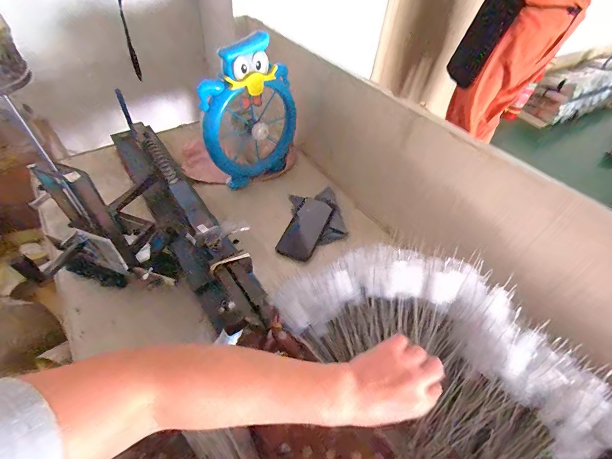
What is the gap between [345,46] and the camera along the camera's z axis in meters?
1.44

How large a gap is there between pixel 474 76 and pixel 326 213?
129.3cm

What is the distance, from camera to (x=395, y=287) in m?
0.43

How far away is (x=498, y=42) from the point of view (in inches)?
52.03

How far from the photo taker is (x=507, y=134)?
89.16 inches

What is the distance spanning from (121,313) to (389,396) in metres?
0.49

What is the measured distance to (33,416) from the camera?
19.4cm

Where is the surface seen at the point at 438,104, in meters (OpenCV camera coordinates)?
(0.883, -0.830, 2.081)

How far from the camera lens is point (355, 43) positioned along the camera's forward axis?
147.0cm

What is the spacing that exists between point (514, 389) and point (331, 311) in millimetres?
248

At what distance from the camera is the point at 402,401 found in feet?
1.04

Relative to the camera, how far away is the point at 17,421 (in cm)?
18.7

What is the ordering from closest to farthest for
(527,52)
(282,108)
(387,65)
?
1. (282,108)
2. (527,52)
3. (387,65)

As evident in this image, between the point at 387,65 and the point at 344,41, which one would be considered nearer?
the point at 344,41

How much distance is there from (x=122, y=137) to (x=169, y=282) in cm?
54.4

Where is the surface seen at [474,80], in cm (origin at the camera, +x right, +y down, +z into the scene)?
(79.7, -70.6, 148.0)

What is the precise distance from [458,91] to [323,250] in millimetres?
1433

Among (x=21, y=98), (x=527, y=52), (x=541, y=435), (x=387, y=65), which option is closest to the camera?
(x=541, y=435)

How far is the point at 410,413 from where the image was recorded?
1.053ft

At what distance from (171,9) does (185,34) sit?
0.471 ft

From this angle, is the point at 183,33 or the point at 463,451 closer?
the point at 463,451

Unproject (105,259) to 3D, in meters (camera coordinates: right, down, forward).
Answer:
(-0.335, 0.050, 0.521)

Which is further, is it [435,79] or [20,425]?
[435,79]
